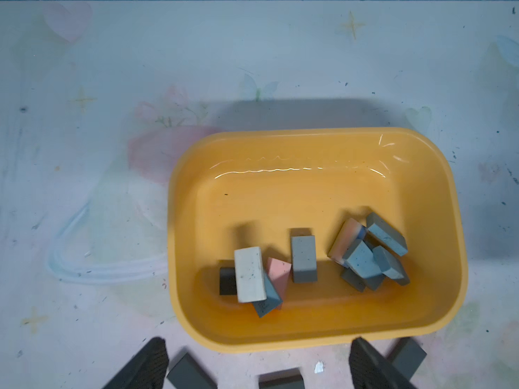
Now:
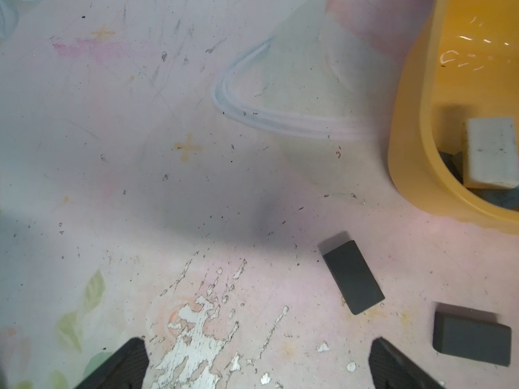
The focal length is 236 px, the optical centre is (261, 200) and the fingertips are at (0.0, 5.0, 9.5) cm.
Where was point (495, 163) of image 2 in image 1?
[250, 286]
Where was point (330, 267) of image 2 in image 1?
[173, 383]
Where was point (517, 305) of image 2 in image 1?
[310, 355]
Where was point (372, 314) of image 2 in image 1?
out of view
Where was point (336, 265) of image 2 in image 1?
[177, 380]
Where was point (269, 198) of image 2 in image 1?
[117, 340]
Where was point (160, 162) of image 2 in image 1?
[12, 341]
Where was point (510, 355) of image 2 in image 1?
out of view
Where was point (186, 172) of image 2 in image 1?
[38, 342]
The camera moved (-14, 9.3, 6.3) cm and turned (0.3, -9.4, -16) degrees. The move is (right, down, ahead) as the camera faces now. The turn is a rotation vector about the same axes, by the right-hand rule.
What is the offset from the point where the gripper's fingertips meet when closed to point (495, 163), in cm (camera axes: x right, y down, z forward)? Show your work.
Match in image 1: (250, 286)
Lens distortion: small
Corrected for the turn = (250, 286) rotated by (-0.3, 9.4, 16) degrees = (265, 286)
Disparity in x = 265 - 495 = -230 px
Pixels from centre = 265 - 261 = 4 px
Depth = (focal length × move right - pixels from centre × move ahead) / disparity = (236 × (-14) - 4 × 6.3) / (-230) = (-3304 - 25.2) / (-230) = -3329.2 / (-230) = 14.5 cm
Right of the camera = (x - centre x) × depth / focal length = (495 - 261) × 14.5 / 236 = 14.4 cm
Down from the camera = (y - centre y) × depth / focal length = (163 - 200) × 14.5 / 236 = -2.3 cm
Offset = (right, down, depth) - fingertips = (14.4, -2.3, 14.5) - (0.0, 5.0, 9.5) = (14.4, -7.3, 5.0) cm
Between the fingers? no
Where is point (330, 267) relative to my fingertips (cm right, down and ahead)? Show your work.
Match in image 1: (173, 383)
Lens distortion: small
Corrected for the turn = (173, 383) rotated by (-0.3, 9.4, 16) degrees = (171, 349)
Disparity in x = 171 - 330 = -159 px
Pixels from centre = 171 - 261 = -90 px
Depth = (focal length × move right - pixels from centre × move ahead) / disparity = (236 × (-14) - (-90) × 6.3) / (-159) = (-3304 - (-567)) / (-159) = -2737 / (-159) = 17.2 cm
Right of the camera ≈ 5.1 cm
Down from the camera ≈ 4.5 cm
Offset = (right, down, depth) - fingertips = (5.1, 4.5, 17.2) - (0.0, 5.0, 9.5) = (5.1, -0.5, 7.7) cm
Between the fingers? no
